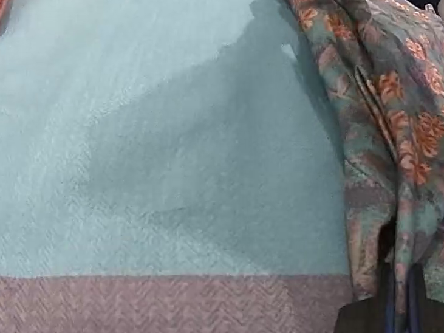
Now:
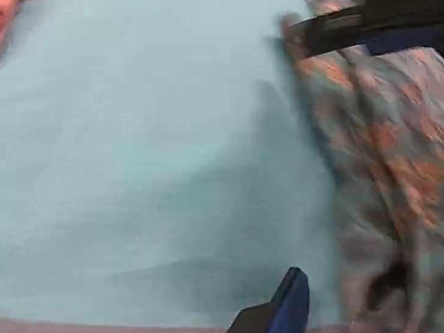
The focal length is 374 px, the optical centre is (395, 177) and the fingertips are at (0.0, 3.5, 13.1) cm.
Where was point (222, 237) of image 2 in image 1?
[223, 184]
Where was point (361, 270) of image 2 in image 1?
[366, 218]
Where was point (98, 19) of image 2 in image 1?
out of view
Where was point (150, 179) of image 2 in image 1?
[149, 132]
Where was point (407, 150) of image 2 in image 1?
[412, 102]
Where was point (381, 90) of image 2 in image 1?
[385, 42]
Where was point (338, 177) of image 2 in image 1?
[341, 124]
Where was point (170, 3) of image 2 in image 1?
out of view
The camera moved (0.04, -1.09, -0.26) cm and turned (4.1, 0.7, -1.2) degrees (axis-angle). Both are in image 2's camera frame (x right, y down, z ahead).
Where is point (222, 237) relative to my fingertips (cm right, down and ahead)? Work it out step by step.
In image 1: (223, 184)
Lens distortion: too large to triangulate
Depth ≈ 11.4 cm
Right of the camera ≈ -5.8 cm
Down from the camera ≈ 2.0 cm
Offset = (right, down, depth) − fingertips = (-5.8, 2.0, 11.4) − (0.0, 3.5, 13.1) = (-5.8, -1.5, -1.7) cm
If I closed now, would that point be between the fingertips? no
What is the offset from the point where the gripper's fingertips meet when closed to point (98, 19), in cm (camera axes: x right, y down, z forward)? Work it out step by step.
In image 1: out of view, so can't triangulate
Depth ≈ 16.1 cm
Right of the camera ≈ -18.5 cm
Down from the camera ≈ -9.8 cm
Offset = (right, down, depth) − fingertips = (-18.5, -9.8, 16.1) − (0.0, 3.5, 13.1) = (-18.5, -13.3, 3.0) cm
If I closed now, would that point be between the fingertips? no
